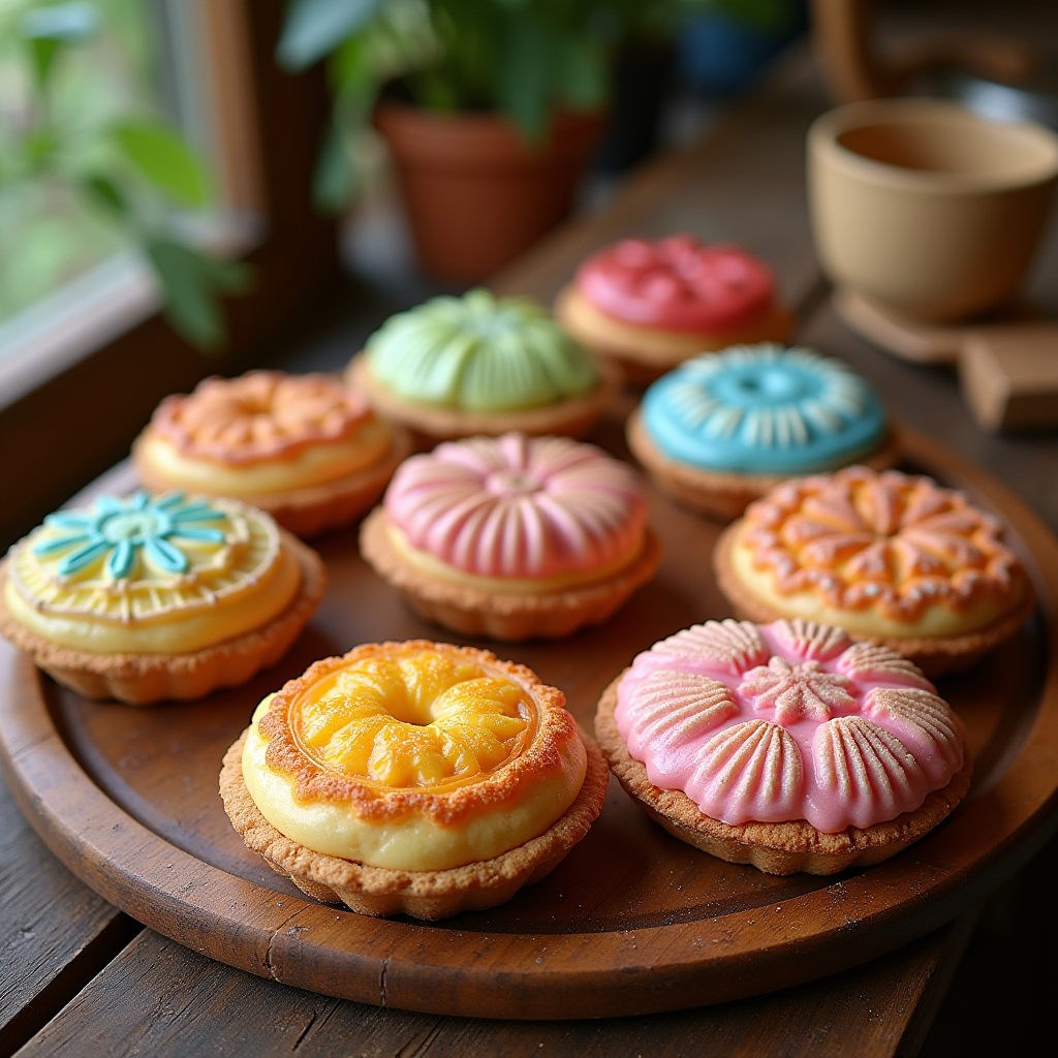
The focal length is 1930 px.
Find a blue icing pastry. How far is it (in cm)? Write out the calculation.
Position in the image: (763, 412)
Opposite edges: (643, 408), (883, 414)
Apparent size = sqrt((883 - 643)^2 + (414 - 408)^2) = 240 px
Actual size: about 6.9 cm
Distance = focal length * actual size / apparent size = 1930 * 6.9 / 240 = 55.5 cm
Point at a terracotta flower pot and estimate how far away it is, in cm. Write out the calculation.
Position in the image: (483, 182)
Opposite edges: (402, 188), (578, 178)
Apparent size = sqrt((578 - 402)^2 + (188 - 178)^2) = 176 px
Actual size: about 8.4 cm
Distance = focal length * actual size / apparent size = 1930 * 8.4 / 176 = 92.1 cm
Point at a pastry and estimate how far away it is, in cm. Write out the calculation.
Position in the image: (413, 780)
Opposite edges: (220, 783), (608, 777)
Apparent size = sqrt((608 - 220)^2 + (783 - 777)^2) = 388 px
Actual size: about 8.3 cm
Distance = focal length * actual size / apparent size = 1930 * 8.3 / 388 = 41.3 cm
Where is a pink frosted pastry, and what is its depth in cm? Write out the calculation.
Position in the image: (783, 743)
Opposite edges: (599, 711), (967, 775)
Apparent size = sqrt((967 - 599)^2 + (775 - 711)^2) = 374 px
Actual size: about 8.2 cm
Distance = focal length * actual size / apparent size = 1930 * 8.2 / 374 = 42.3 cm
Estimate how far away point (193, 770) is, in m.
0.45
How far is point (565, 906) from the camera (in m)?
0.42
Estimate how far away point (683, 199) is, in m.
0.78
